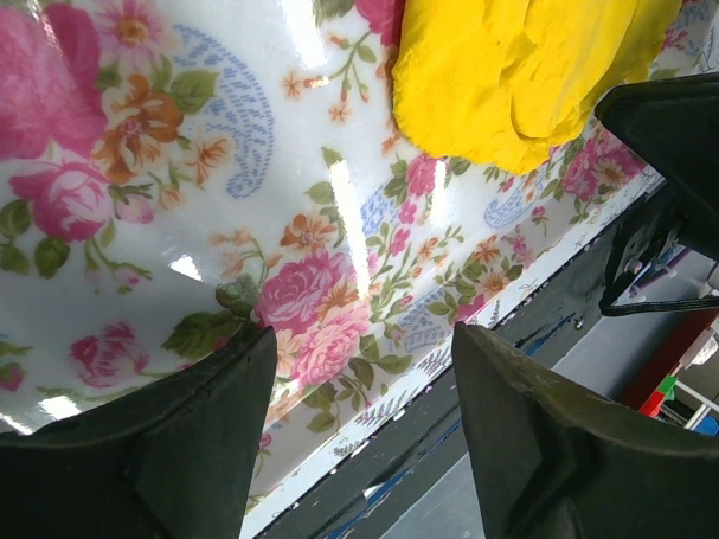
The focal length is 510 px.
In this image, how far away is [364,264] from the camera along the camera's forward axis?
0.164 meters

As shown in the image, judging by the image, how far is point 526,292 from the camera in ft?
0.907

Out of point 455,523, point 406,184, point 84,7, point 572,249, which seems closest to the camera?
point 84,7

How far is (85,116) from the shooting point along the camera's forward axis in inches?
3.51

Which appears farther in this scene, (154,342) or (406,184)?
(406,184)

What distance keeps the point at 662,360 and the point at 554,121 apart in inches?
24.41

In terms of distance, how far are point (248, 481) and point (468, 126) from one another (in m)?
0.119

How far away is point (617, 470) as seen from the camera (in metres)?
0.055

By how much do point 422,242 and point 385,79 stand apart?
0.213ft

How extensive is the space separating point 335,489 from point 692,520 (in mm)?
222

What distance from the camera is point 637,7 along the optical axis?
0.179 metres

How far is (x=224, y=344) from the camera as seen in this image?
0.138 m

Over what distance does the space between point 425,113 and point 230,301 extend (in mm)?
72

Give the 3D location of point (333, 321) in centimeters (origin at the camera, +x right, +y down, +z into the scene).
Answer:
(-0.9, 1.7, 17.0)

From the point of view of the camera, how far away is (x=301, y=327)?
16.0 centimetres

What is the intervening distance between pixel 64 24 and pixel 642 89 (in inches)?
7.29

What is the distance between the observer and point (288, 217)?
0.433 ft

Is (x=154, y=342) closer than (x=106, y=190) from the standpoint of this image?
No

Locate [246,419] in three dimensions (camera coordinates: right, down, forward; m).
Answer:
(-0.029, 0.039, 0.132)

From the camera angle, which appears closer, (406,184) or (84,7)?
(84,7)

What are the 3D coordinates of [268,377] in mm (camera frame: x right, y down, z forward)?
(-26, 31, 147)

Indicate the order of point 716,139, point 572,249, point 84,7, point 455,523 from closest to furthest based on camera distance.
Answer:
1. point 84,7
2. point 716,139
3. point 572,249
4. point 455,523

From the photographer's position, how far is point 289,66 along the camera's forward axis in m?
0.110
